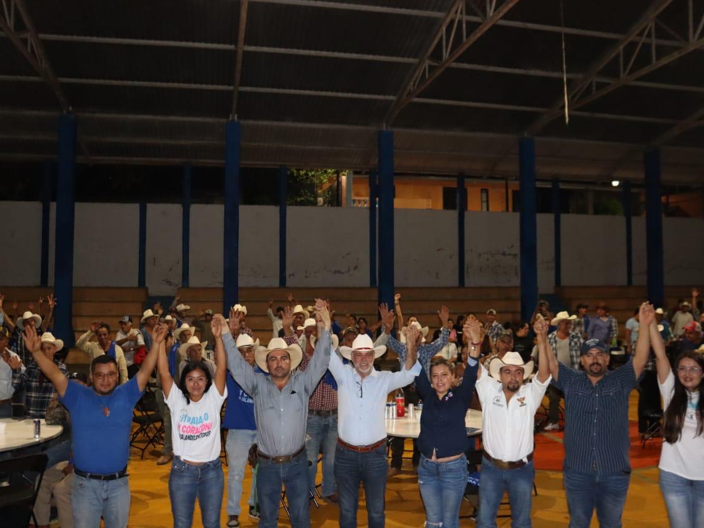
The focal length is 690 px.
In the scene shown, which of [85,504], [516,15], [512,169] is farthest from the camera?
[512,169]

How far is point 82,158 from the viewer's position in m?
19.6

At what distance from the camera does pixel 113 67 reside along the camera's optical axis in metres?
14.9

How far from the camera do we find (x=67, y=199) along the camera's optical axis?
1660 cm

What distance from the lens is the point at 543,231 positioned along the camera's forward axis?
24.5 metres

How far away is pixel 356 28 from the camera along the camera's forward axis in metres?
13.8

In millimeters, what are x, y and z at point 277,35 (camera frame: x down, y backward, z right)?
(-4623, -14030, -1502)

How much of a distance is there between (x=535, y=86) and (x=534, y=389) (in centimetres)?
1287

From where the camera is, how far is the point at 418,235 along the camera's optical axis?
2326 centimetres

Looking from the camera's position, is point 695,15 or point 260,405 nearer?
point 260,405

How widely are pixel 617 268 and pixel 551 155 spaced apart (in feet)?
22.6

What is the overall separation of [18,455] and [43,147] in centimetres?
1362

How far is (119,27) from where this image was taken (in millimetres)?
13551

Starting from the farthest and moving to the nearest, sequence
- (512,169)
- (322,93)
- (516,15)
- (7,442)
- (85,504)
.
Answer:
(512,169) → (322,93) → (516,15) → (7,442) → (85,504)

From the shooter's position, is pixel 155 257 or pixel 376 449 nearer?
pixel 376 449

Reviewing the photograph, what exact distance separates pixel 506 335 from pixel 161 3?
9.45 m

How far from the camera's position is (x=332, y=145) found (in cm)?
1880

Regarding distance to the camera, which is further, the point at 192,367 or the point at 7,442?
the point at 7,442

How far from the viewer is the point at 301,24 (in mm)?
13690

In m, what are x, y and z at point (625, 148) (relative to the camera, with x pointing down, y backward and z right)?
(-3.40, -20.25, 8.01)

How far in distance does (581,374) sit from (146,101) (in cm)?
1418

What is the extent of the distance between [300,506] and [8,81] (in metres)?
13.9

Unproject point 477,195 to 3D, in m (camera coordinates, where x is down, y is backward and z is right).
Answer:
(-2.71, -27.50, 4.98)
